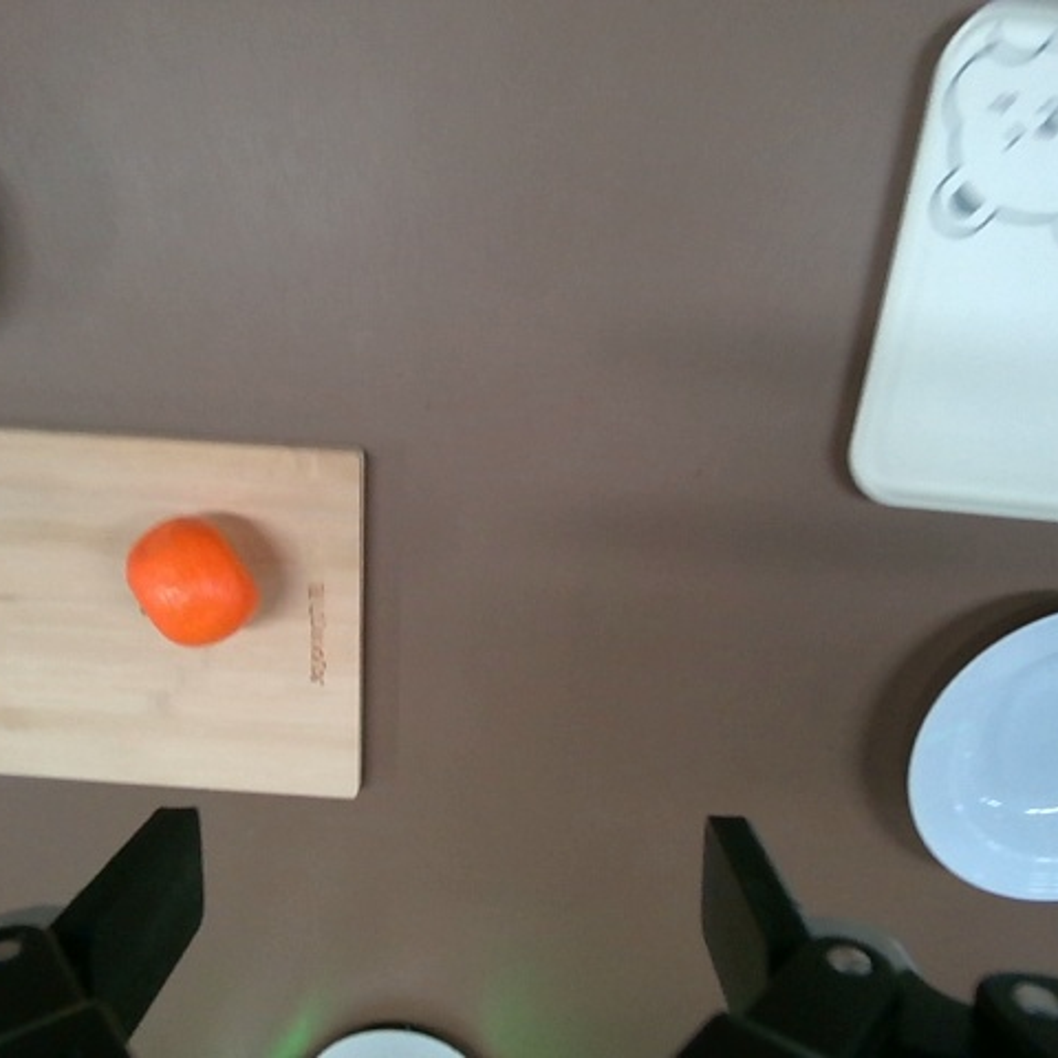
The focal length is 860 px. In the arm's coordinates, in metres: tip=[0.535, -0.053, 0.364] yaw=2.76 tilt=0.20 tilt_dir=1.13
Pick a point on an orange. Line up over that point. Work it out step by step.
Orange: at (188, 578)
Going straight down, the gripper lands at: (495, 468)
Error right in the picture ≈ -0.164 m
Error up in the picture ≈ -0.041 m
Picture right, in the arm's axes = (cos(yaw), sin(yaw)) = (cos(2.76), sin(2.76)) = (-0.928, 0.372)
Picture up, in the arm's axes = (-sin(yaw), cos(yaw)) = (-0.372, -0.928)
Move = error right × picture right + error up × picture up = -0.164 × (-0.928, 0.372) + (-0.041) × (-0.372, -0.928) = (0.167, -0.023) m
Target = tip + move = (0.535, -0.053) + (0.167, -0.023) = (0.702, -0.076) m
Length of the move = √(0.167² + (-0.023)²) = 0.169 m
Lined up before the move (within 0.02 m)? 0.169 ≥ 0.02, so no
